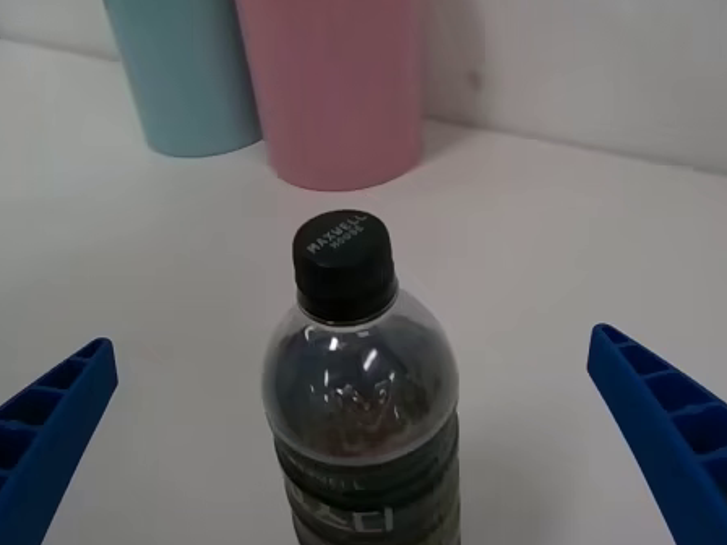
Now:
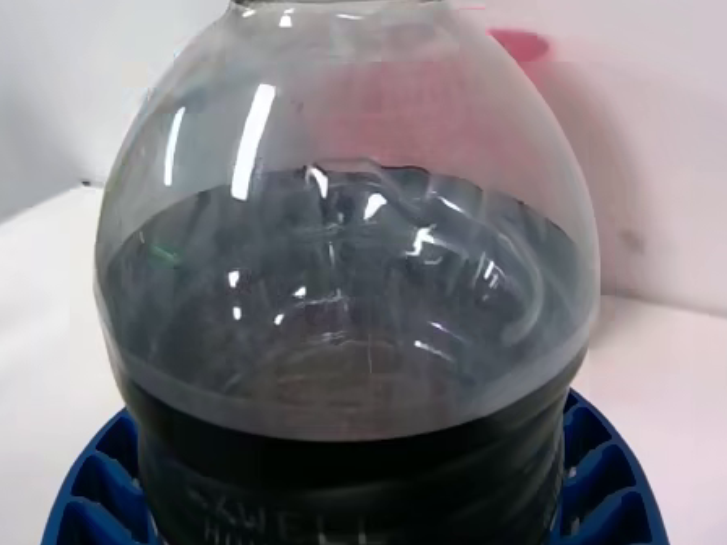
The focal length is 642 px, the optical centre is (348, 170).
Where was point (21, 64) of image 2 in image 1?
out of view
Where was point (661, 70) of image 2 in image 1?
out of view
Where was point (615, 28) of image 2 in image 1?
out of view
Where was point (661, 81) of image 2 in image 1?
out of view
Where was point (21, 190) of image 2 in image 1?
out of view
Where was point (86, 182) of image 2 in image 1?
out of view
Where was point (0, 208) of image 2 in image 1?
out of view
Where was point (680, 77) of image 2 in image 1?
out of view
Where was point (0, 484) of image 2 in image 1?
out of view
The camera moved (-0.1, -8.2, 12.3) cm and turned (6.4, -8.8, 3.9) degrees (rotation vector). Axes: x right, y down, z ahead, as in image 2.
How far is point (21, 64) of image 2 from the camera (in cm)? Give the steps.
Match in image 1: out of view, so can't triangulate
Depth ~ 99.3 cm
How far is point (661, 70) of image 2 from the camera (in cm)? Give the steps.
Match in image 1: out of view, so can't triangulate
Depth ~ 40.6 cm
